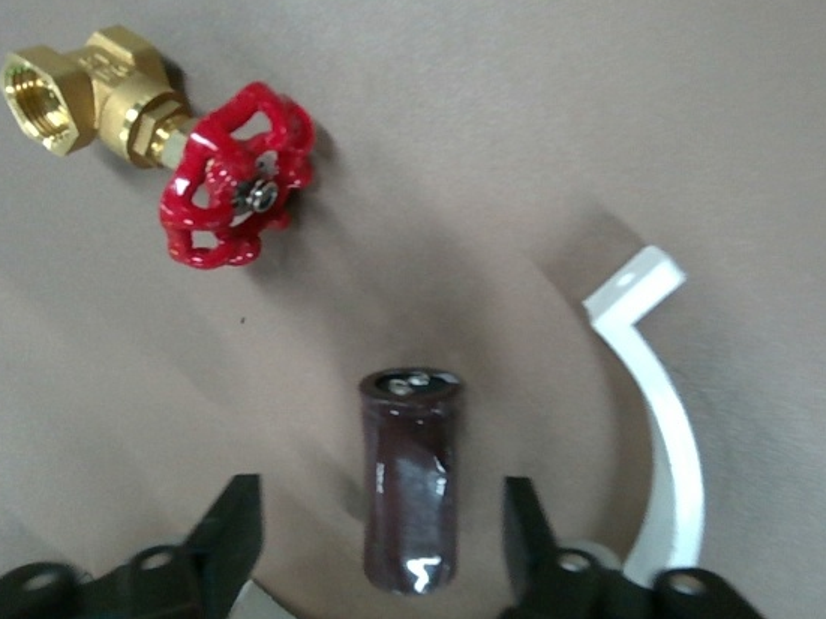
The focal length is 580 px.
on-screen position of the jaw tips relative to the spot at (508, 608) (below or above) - above
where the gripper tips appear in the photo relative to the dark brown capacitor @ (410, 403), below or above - below
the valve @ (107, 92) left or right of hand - left
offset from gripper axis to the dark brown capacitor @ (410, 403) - 0.8 centimetres right and 3.4 centimetres up
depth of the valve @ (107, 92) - 15.0 centimetres
